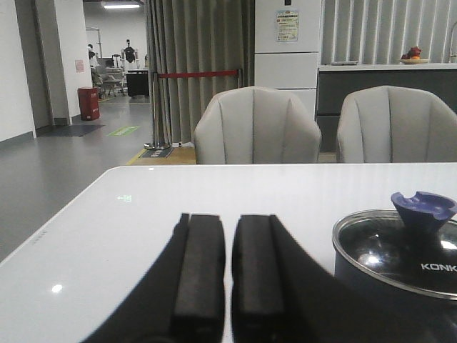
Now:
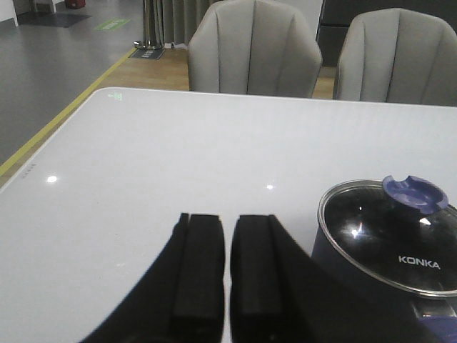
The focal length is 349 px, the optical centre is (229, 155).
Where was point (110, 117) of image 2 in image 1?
[121, 189]
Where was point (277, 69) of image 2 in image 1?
[280, 147]
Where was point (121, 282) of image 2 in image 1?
hidden
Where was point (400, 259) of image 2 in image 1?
[423, 266]
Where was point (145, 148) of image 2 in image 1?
[155, 212]
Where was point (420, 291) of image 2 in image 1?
[451, 296]
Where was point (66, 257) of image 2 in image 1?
[73, 311]
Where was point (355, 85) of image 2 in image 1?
[357, 156]
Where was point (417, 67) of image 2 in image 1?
[414, 135]
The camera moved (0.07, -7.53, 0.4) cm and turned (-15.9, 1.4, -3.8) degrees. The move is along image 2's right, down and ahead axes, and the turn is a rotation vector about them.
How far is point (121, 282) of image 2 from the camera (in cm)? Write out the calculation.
Match in image 1: hidden, so can't triangulate
Depth by eye ≈ 40.3 cm
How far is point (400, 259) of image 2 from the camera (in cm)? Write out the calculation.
Match in image 1: (423, 266)
Lens distortion: small
Without the rotation = (423, 266) rotated by (15.9, -1.4, 3.8) degrees = (398, 176)
Parallax in y = 176 − 259 = -83 px
Pixels from centre = 176 − 155 = 21 px
Depth = (focal length × move down − pixels from centre × move ahead) ÷ parallax = (349 × (-7.53) − 21 × 0.4) ÷ (-83) = (-2627.97 − 8.4) ÷ (-83) = -2636.37 ÷ (-83) = 31.8 cm
